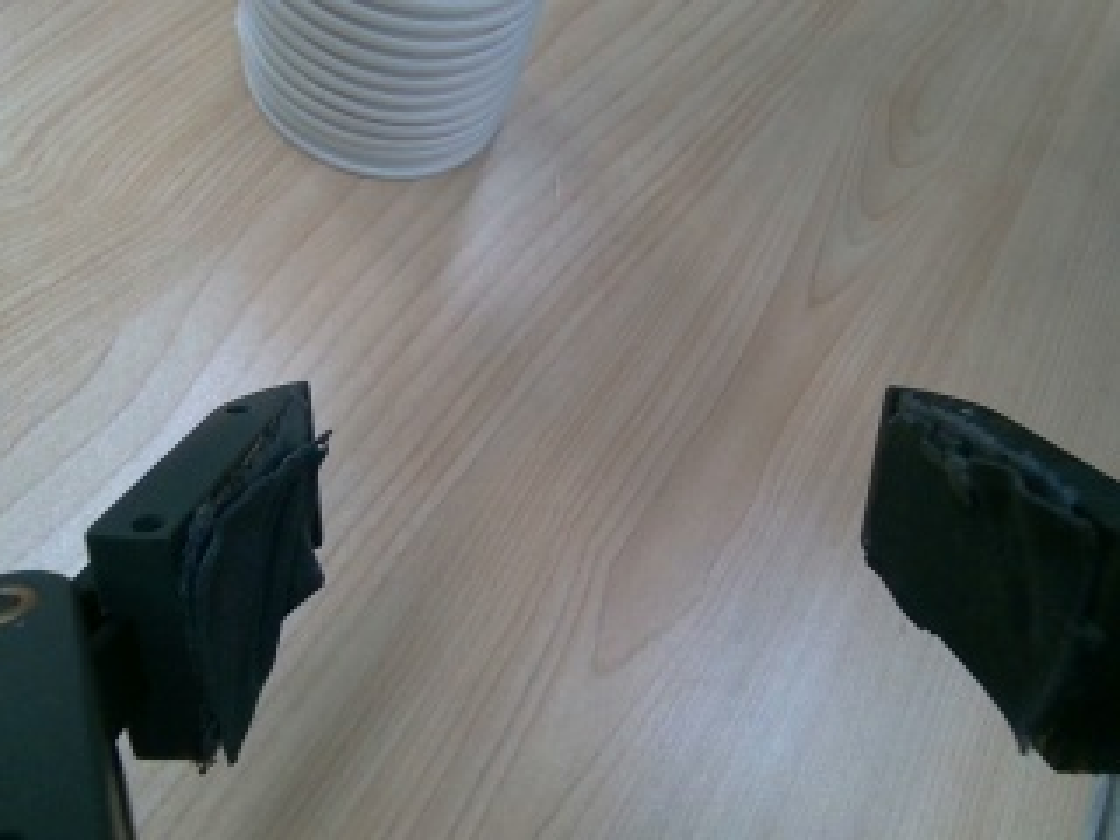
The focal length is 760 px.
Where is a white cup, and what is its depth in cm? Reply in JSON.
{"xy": [379, 78], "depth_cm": 17.0}
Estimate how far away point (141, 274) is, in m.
0.17
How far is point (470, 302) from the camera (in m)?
0.19
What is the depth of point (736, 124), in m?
0.24
